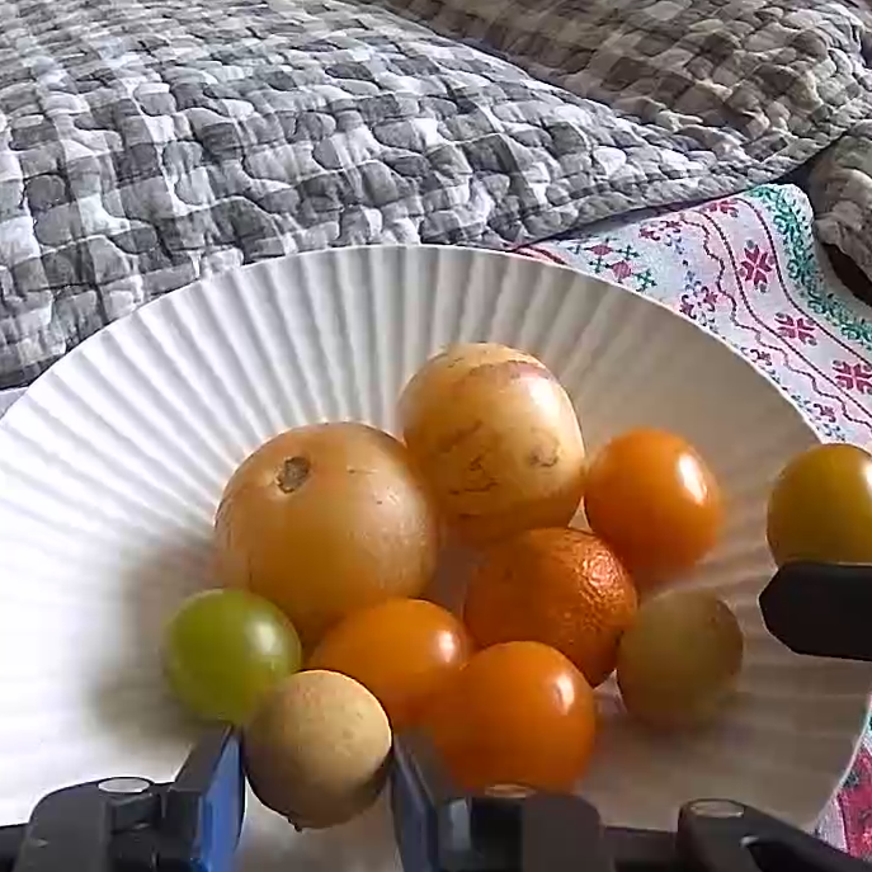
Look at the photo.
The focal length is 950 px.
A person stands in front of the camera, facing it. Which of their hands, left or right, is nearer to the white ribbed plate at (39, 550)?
right
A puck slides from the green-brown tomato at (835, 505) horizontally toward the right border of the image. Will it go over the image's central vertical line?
no
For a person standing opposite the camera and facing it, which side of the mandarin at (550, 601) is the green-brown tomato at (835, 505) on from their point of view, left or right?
left
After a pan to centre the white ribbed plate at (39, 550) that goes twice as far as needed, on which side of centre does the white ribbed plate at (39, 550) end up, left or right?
right
